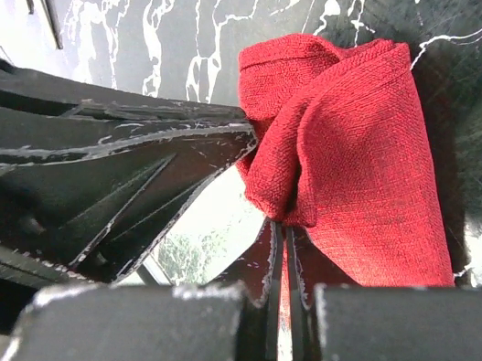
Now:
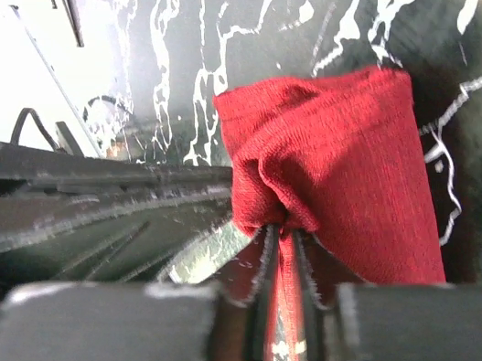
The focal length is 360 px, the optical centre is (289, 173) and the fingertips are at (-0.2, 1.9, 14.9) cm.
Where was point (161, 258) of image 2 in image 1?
[182, 193]
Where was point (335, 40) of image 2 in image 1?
[320, 18]
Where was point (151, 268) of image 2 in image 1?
[172, 204]
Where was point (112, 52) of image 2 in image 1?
[98, 50]
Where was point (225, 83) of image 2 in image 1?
[219, 66]
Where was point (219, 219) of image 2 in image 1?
[234, 156]
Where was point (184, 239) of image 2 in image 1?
[203, 175]
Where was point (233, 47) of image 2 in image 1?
[228, 33]
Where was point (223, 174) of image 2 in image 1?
[237, 112]
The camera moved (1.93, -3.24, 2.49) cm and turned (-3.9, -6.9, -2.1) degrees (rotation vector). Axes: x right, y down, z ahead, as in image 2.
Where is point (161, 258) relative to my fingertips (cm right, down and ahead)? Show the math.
Match in image 1: (182, 193)
Lens distortion: small
Without the rotation = (182, 193) rotated by (3.9, 6.9, 2.1) degrees = (228, 165)
Shift in y = 165 - 258 = -93 px
Pixels from centre = 165 - 173 = -8 px
Depth = (focal length * move down - pixels from centre * move ahead) / shift = (360 * (-3.24) - (-8) * 2.49) / (-93) = (-1166.4 - (-19.92)) / (-93) = -1146.48 / (-93) = 12.3 cm
Right of the camera = (x - centre x) * depth / focal length = (161 - 289) * 12.3 / 360 = -4.4 cm
Down from the camera = (y - centre y) * depth / focal length = (258 - 173) * 12.3 / 360 = 2.9 cm
Offset = (right, down, depth) - fingertips = (-4.4, 2.9, 12.3) - (-0.2, 1.9, 14.9) = (-4.2, 1.0, -2.6) cm
Would the fingertips close on that exact spot? maybe
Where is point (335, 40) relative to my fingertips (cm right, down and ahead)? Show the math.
Match in image 1: (320, 18)
Lens distortion: small
Without the rotation = (320, 18) rotated by (3.9, 6.9, 2.1) degrees = (373, -13)
Shift in y = -13 - 40 = -53 px
Pixels from centre = -13 - 173 = -186 px
Depth = (focal length * move down - pixels from centre * move ahead) / shift = (360 * (-3.24) - (-186) * 2.49) / (-53) = (-1166.4 - (-463.14)) / (-53) = -703.26 / (-53) = 13.3 cm
Right of the camera = (x - centre x) * depth / focal length = (335 - 289) * 13.3 / 360 = 1.7 cm
Down from the camera = (y - centre y) * depth / focal length = (40 - 173) * 13.3 / 360 = -4.9 cm
Offset = (right, down, depth) - fingertips = (1.7, -4.9, 13.3) - (-0.2, 1.9, 14.9) = (1.9, -6.8, -1.6) cm
Would the fingertips close on that exact spot? no
